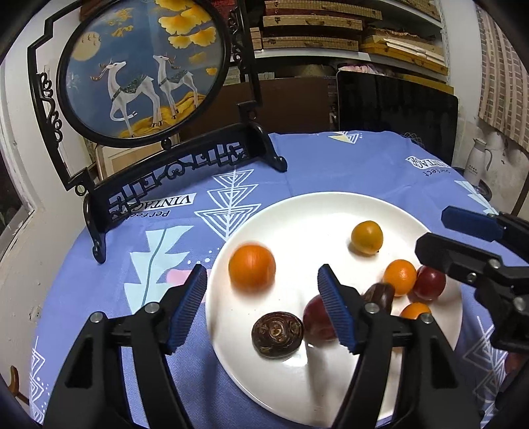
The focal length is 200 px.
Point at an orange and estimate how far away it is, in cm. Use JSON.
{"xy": [252, 269], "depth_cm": 16.7}
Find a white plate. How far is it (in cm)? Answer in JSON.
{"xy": [330, 199], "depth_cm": 24.9}
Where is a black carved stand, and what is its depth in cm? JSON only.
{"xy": [145, 72], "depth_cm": 21.9}
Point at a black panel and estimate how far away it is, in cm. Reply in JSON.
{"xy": [396, 112], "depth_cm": 82.7}
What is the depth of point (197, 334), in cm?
16.4
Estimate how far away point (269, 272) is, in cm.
17.5
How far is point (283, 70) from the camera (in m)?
0.886
